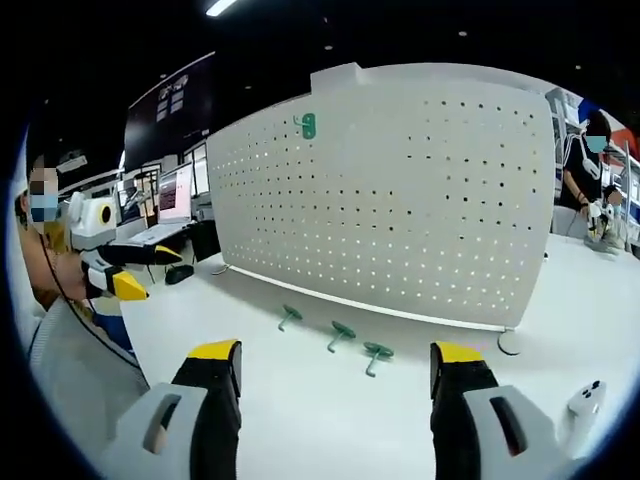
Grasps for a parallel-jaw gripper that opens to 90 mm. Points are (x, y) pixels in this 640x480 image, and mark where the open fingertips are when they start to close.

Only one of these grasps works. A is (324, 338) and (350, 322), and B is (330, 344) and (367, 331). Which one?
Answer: A

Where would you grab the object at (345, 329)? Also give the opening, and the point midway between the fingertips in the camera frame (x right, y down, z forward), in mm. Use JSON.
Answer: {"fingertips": [[327, 340], [363, 326]], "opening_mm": 62, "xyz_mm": [22, 135, 304]}

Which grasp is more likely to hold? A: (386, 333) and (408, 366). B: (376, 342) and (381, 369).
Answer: B

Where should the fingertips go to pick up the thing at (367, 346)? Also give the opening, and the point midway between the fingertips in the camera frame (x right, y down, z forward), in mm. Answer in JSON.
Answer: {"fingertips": [[373, 341], [383, 368]], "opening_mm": 53, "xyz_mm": [64, 149, 259]}

